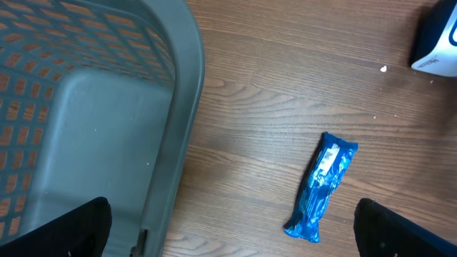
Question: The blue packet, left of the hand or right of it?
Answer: Right

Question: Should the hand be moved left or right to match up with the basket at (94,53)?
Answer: Left

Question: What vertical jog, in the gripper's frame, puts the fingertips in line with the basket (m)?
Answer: Up: 0.025 metres

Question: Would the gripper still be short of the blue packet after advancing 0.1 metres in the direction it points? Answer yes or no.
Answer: Yes

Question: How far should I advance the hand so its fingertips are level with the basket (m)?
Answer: 0.263 metres

